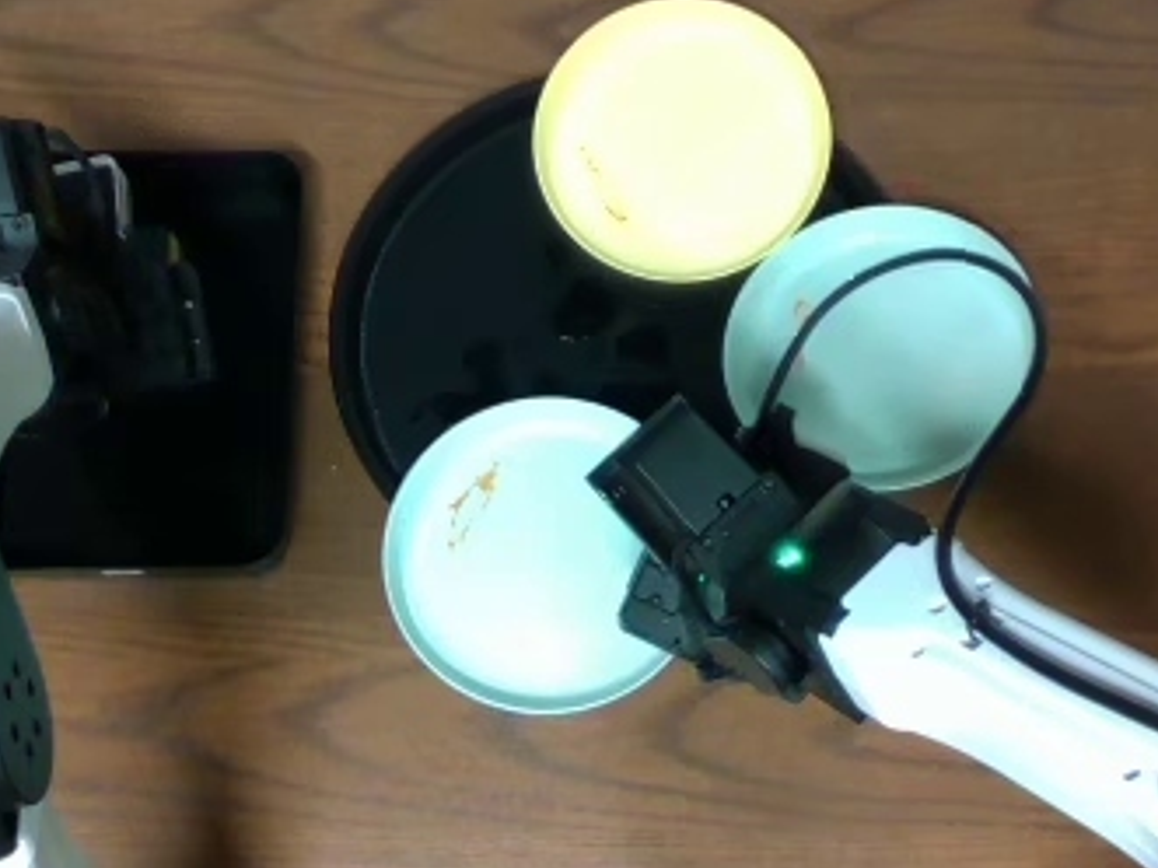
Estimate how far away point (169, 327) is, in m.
0.87
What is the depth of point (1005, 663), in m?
0.53
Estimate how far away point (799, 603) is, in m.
0.60
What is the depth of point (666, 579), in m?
0.79
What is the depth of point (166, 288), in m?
0.86
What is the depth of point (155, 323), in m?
0.87
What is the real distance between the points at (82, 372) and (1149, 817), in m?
0.56
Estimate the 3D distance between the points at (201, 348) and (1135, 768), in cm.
57.3
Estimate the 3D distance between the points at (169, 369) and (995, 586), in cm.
48.6
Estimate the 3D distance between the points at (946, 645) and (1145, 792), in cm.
9.5
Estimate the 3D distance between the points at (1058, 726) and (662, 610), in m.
0.30
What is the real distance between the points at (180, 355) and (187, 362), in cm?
0.9
